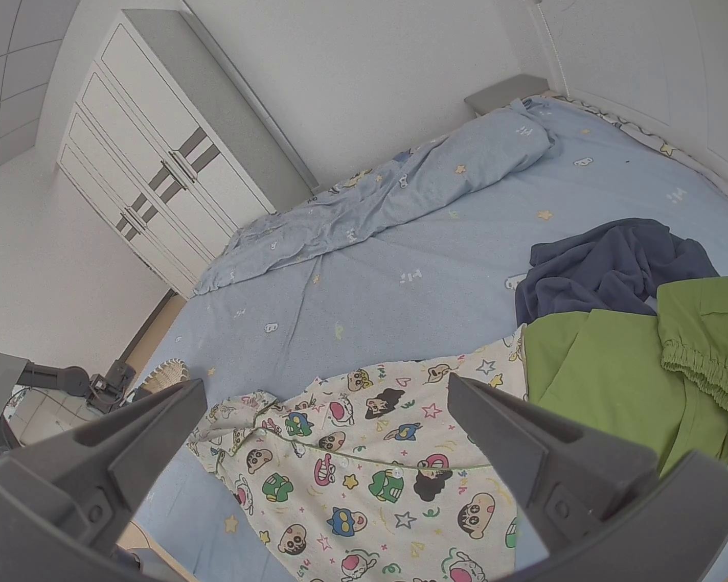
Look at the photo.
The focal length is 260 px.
**How far into the scene is the spot at pixel (401, 298), counting from the camera?
[a] 57 cm
[b] 114 cm**
a

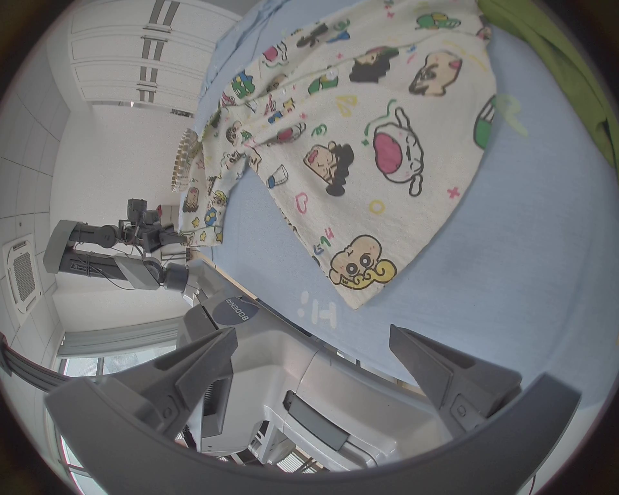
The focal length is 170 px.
**How far into the scene is the spot at pixel (335, 198), counting from the camera?
[a] 6 cm
[b] 14 cm**
b

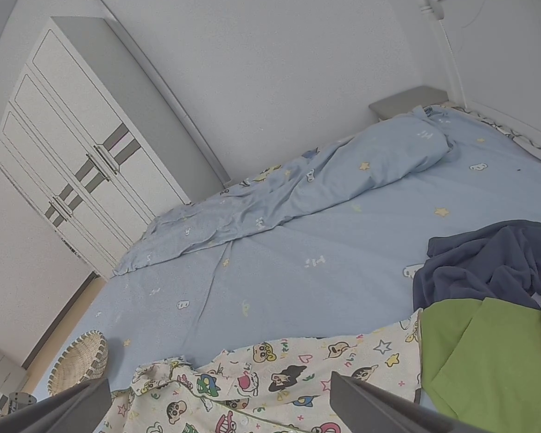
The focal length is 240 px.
**How far into the scene is the spot at pixel (132, 152), counting from the camera?
[a] 132 cm
[b] 91 cm**
a

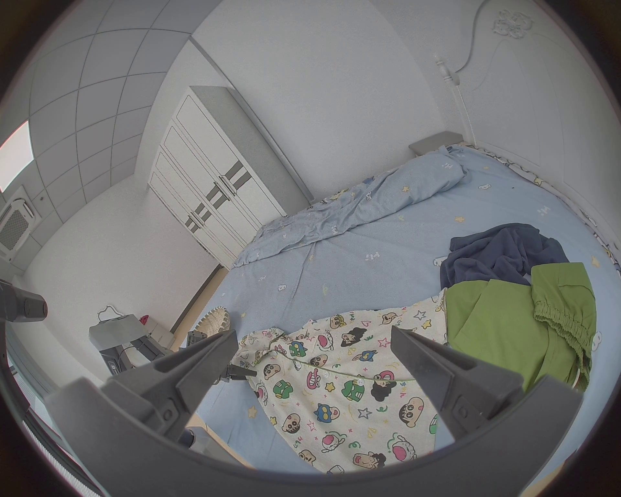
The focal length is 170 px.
**How far into the scene is the spot at pixel (315, 267), counting from the camera?
[a] 71 cm
[b] 114 cm**
a

